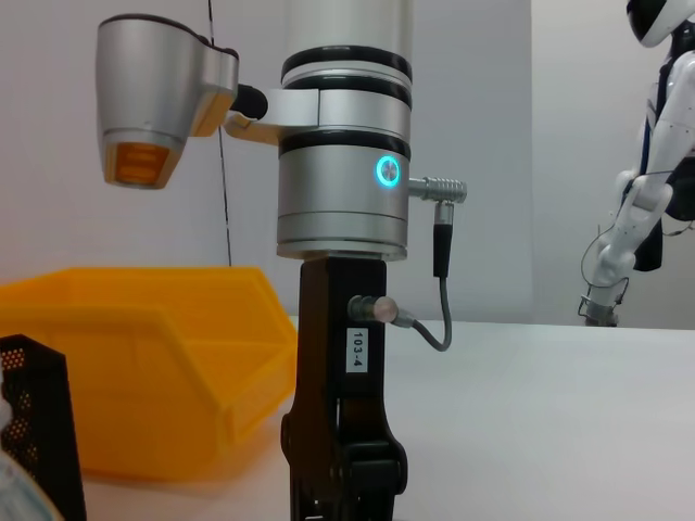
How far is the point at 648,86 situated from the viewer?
7.602 feet

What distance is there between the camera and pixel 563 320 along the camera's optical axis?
255.2 centimetres

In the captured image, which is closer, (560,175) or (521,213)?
(521,213)

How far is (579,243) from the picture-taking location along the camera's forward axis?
2.482 metres

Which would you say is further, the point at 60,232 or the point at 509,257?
the point at 509,257

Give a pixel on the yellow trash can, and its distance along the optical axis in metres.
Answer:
[140,358], 0.408 metres

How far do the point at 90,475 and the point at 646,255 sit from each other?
1.877 meters

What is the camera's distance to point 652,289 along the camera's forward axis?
249.9 centimetres

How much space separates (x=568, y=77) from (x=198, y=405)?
7.641 feet

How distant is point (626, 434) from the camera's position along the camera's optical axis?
1.555ft

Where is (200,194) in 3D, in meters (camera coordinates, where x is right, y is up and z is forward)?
(-0.180, 0.089, 0.854)

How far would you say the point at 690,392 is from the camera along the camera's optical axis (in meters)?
0.543

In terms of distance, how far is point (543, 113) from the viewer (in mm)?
2459

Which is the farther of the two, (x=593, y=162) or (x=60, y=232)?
(x=593, y=162)

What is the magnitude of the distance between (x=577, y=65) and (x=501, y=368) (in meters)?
2.063

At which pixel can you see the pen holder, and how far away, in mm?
(38, 435), 336 mm

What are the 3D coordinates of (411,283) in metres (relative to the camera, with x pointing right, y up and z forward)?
(0.089, -0.026, 0.835)

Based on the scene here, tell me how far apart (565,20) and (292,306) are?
195.9cm

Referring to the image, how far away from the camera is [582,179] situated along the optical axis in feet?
8.006
